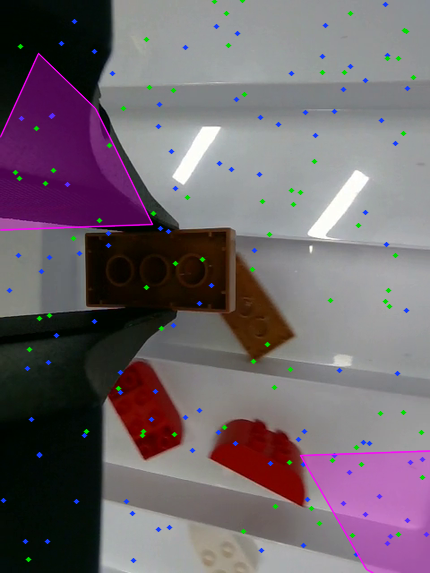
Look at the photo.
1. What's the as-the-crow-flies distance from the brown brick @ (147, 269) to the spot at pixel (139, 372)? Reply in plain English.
Taking depth into account, the brown brick @ (147, 269) and the spot at pixel (139, 372) are 118 mm apart.
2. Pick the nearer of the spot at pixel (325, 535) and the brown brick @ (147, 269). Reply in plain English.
Out of the spot at pixel (325, 535) and the brown brick @ (147, 269), closest to the camera is the brown brick @ (147, 269).
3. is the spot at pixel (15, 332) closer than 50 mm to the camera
No.
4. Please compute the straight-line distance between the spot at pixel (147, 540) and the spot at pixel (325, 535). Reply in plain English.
The real-world distance between the spot at pixel (147, 540) and the spot at pixel (325, 535) is approximately 136 mm.
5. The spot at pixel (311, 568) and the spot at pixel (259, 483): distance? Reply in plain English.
The actual distance between the spot at pixel (311, 568) and the spot at pixel (259, 483) is close to 88 mm.
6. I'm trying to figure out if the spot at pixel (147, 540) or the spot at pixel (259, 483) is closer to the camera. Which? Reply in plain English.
Weighing the spot at pixel (147, 540) against the spot at pixel (259, 483) for camera distance, the nearer is the spot at pixel (259, 483).
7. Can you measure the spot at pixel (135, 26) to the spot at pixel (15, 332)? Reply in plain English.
The spot at pixel (135, 26) and the spot at pixel (15, 332) are 238 mm apart.
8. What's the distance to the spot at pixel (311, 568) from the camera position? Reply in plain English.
The z-distance from the camera to the spot at pixel (311, 568) is 236 mm.
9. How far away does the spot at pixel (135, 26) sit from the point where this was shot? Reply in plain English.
Seen from the camera, the spot at pixel (135, 26) lies at a depth of 229 mm.
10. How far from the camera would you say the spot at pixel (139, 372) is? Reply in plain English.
Seen from the camera, the spot at pixel (139, 372) lies at a depth of 234 mm.
